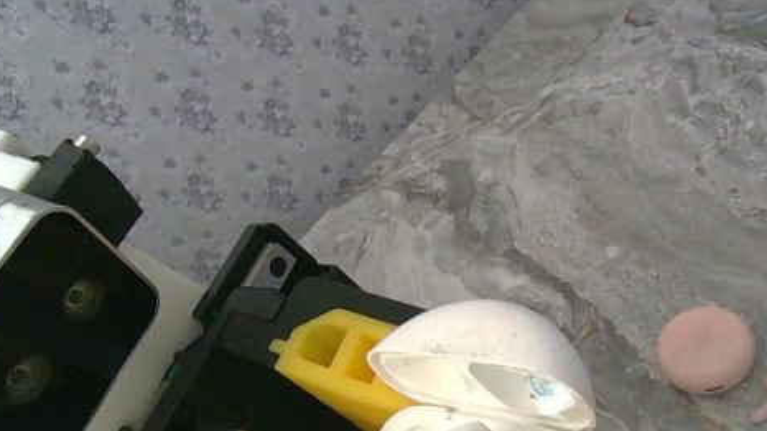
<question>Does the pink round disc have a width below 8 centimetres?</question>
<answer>Yep</answer>
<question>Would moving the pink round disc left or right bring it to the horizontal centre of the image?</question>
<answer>Left</answer>
